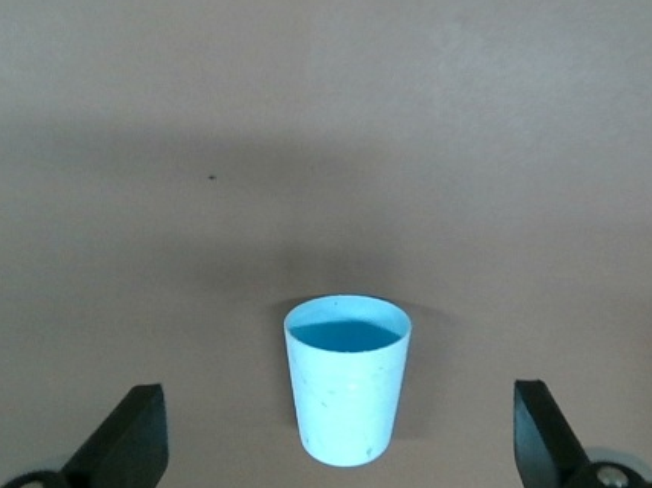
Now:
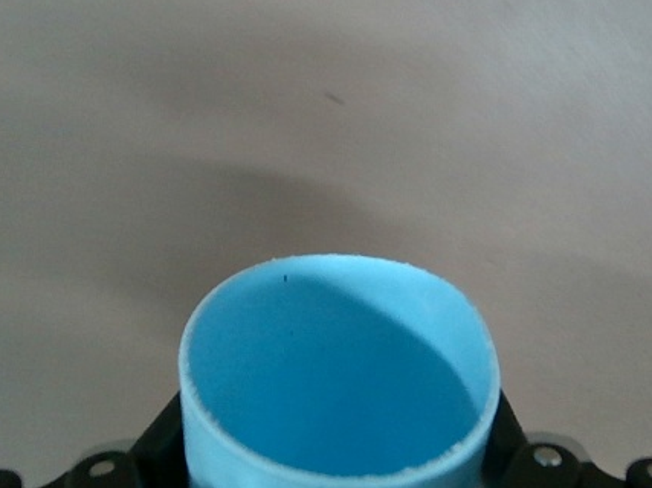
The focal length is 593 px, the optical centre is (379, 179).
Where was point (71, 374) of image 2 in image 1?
[50, 425]
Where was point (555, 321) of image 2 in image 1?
[398, 304]
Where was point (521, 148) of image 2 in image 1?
[339, 184]
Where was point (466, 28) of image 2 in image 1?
[280, 110]
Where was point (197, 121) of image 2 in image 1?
[110, 212]
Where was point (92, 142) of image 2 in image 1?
[38, 243]
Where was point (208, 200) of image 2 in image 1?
[128, 267]
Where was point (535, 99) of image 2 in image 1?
[339, 148]
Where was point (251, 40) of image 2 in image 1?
[136, 148]
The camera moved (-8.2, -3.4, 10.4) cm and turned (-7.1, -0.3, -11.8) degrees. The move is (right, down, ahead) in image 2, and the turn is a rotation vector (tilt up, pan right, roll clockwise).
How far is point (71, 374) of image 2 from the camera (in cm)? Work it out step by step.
In image 1: (50, 425)
Lens distortion: small
With the camera's turn undone = (50, 425) rotated by (7.1, 0.3, 11.8) degrees = (31, 275)
Parallax in y = 275 - 374 = -99 px
Pixels from centre = 275 - 179 = 96 px
Depth = (focal length * move down - pixels from centre * move ahead) / parallax = (593 * (-3.4) - 96 * 10.4) / (-99) = (-2016.2 - 998.4) / (-99) = -3014.6 / (-99) = 30.5 cm
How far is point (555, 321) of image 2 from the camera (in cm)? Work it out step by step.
In image 1: (398, 304)
Lens distortion: small
With the camera's turn undone = (398, 304) rotated by (7.1, 0.3, 11.8) degrees = (383, 231)
Parallax in x = 383 - 555 = -172 px
Pixels from centre = 383 - 379 = 4 px
Depth = (focal length * move right - pixels from centre * move ahead) / parallax = (593 * (-8.2) - 4 * 10.4) / (-172) = (-4862.6 - 41.6) / (-172) = -4904.2 / (-172) = 28.5 cm
